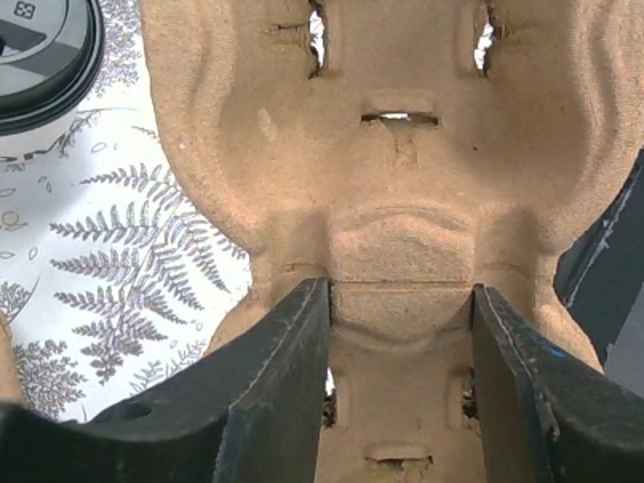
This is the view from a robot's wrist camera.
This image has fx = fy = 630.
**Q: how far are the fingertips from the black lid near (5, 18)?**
~0.201 m.

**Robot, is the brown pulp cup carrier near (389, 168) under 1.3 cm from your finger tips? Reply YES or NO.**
NO.

